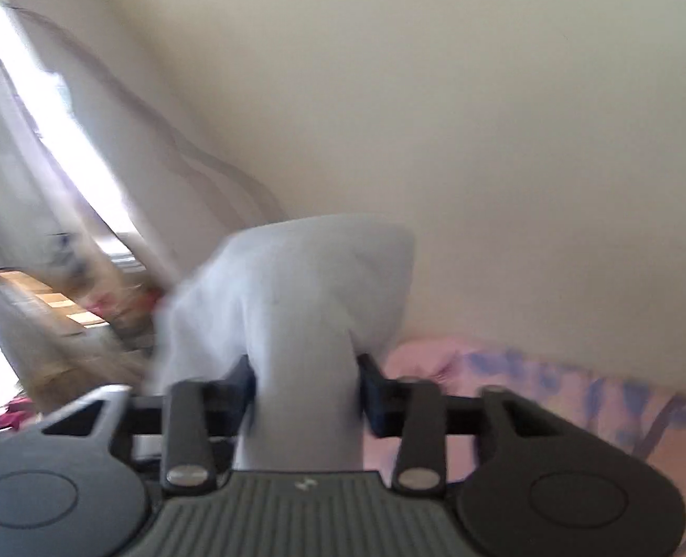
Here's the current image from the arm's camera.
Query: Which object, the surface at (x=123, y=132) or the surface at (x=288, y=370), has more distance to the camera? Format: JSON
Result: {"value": "surface at (x=123, y=132)"}
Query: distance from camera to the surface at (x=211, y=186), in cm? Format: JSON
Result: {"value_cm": 44.6}
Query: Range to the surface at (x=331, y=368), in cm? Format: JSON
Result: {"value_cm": 11.0}
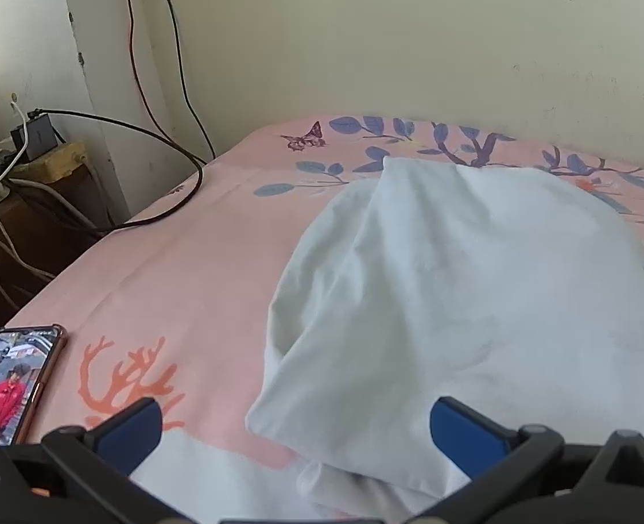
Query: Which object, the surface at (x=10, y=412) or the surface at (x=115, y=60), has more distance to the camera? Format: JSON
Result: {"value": "surface at (x=115, y=60)"}
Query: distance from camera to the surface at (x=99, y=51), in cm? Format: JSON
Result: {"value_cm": 48.8}
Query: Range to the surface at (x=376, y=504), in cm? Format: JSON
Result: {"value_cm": 15.1}
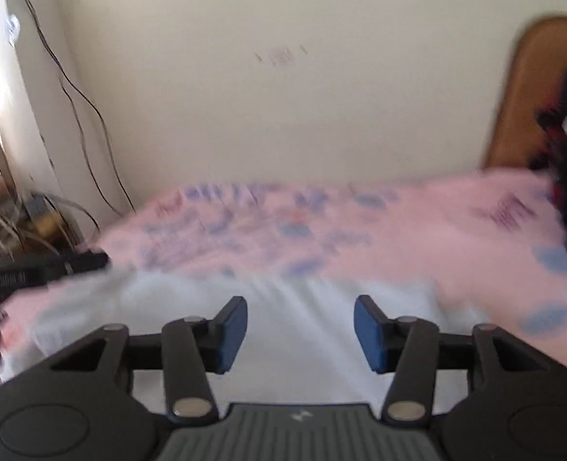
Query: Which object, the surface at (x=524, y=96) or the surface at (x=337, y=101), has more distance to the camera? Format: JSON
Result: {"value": "surface at (x=337, y=101)"}
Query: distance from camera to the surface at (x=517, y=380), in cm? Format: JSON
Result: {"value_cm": 5.9}
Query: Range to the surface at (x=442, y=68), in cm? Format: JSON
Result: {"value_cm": 31.6}
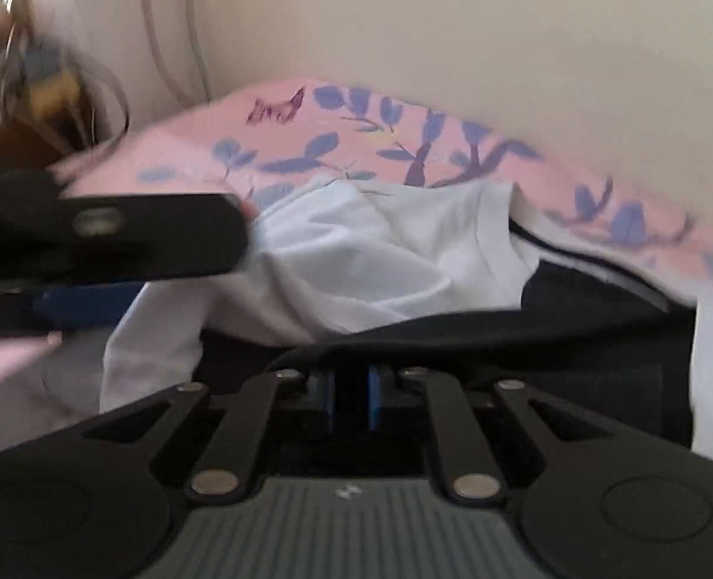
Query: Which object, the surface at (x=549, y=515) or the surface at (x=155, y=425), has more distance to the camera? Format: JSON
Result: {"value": "surface at (x=155, y=425)"}
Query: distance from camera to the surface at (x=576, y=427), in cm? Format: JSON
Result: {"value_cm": 7.4}
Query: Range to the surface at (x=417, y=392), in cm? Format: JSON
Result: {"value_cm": 9.6}
